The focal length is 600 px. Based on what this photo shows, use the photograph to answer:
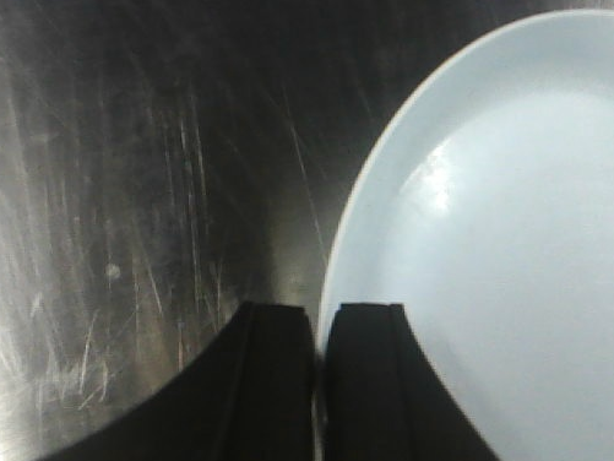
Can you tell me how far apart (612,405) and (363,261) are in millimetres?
81

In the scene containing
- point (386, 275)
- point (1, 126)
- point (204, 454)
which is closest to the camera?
point (204, 454)

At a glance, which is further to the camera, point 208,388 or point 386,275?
point 386,275

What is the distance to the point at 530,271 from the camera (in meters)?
0.168

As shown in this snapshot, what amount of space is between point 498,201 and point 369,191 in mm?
37

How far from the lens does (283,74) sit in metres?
0.201

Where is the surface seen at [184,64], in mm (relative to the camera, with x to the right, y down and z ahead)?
(-40, -55, 198)

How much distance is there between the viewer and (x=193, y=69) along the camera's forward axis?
0.198 meters

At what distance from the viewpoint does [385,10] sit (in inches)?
8.21

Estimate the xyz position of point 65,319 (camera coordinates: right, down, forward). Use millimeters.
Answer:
(-71, 26, 180)

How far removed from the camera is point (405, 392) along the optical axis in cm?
8.5

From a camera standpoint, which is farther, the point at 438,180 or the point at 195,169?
the point at 195,169

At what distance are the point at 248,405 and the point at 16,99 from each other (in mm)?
150

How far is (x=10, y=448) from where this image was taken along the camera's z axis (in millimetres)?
171

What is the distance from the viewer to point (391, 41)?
0.678ft

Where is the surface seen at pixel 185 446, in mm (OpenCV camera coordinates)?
(-14, 24, 69)

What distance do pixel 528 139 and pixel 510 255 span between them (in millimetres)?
32

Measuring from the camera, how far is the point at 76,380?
0.581 feet

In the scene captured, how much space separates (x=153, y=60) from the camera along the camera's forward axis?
0.197 metres

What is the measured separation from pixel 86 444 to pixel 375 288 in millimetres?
94

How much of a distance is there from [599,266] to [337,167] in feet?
0.269

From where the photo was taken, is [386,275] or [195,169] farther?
[195,169]

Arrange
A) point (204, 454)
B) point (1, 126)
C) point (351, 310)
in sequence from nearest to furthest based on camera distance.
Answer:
point (204, 454), point (351, 310), point (1, 126)
